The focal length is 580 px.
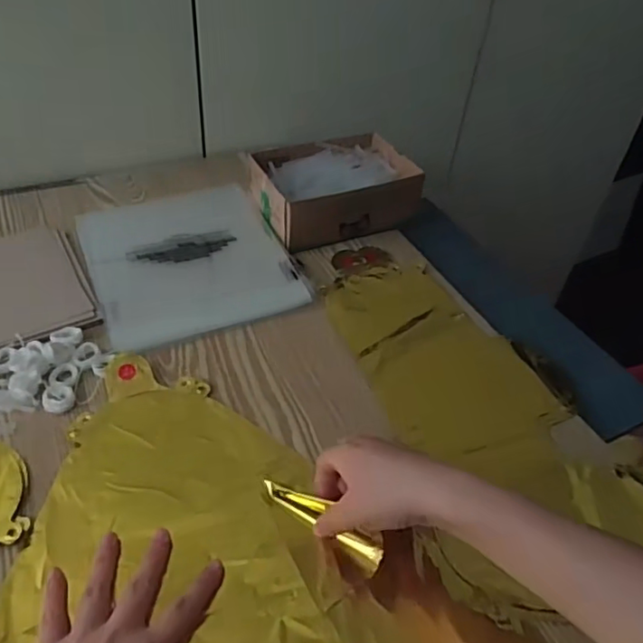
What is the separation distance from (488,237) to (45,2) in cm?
134.8

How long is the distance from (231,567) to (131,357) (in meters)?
0.21

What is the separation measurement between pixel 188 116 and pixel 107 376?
0.44m

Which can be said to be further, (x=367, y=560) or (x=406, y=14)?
(x=406, y=14)

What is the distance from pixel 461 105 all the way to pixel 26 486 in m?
0.84

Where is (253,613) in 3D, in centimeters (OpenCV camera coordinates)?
(-4.6, 19.6, 39.8)

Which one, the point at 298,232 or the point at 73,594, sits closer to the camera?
the point at 73,594

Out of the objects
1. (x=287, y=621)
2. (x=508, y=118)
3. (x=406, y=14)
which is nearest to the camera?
(x=287, y=621)

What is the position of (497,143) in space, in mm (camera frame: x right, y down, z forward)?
(477, -485, 1567)

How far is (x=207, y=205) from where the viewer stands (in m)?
0.70

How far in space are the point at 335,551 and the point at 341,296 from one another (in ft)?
0.93

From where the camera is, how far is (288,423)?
0.51 m

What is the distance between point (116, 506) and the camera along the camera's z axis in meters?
0.44

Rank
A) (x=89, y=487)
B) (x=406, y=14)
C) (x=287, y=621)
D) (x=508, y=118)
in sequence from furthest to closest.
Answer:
(x=508, y=118)
(x=406, y=14)
(x=89, y=487)
(x=287, y=621)

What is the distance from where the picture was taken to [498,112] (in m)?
1.53

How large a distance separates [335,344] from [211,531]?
0.707 ft

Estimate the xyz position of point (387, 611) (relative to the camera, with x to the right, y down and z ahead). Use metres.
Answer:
(0.044, 0.197, 0.408)

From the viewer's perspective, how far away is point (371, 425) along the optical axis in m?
0.51

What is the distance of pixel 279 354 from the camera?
56.4 cm

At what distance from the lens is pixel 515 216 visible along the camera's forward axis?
161.8cm

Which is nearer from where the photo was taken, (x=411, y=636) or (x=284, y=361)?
(x=411, y=636)

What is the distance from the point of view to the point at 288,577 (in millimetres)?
414

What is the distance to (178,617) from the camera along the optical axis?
37.8 cm
